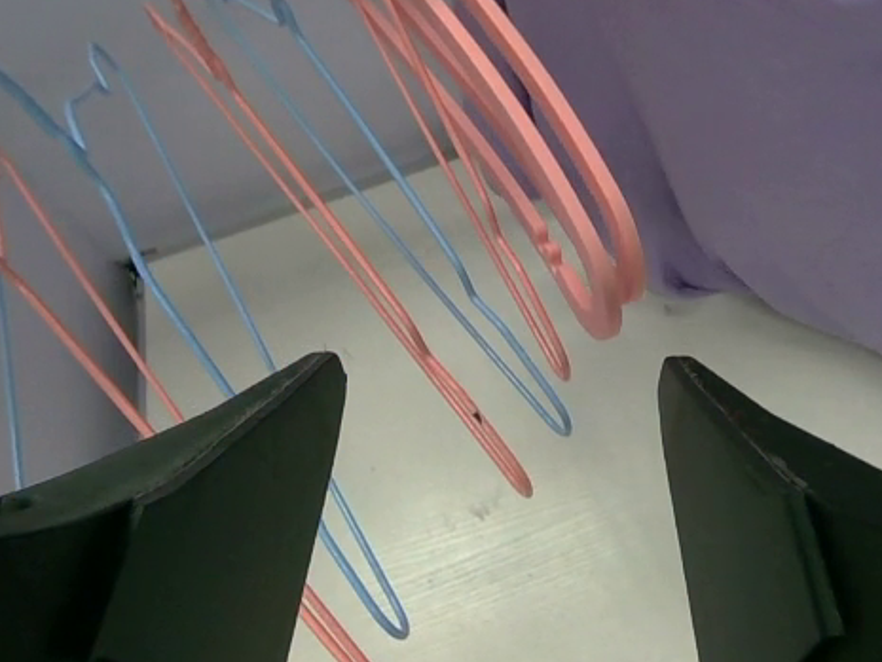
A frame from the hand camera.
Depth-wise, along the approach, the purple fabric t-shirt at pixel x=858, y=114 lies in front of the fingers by 9 inches.
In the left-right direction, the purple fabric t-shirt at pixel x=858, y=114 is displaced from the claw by 7 inches to the right.
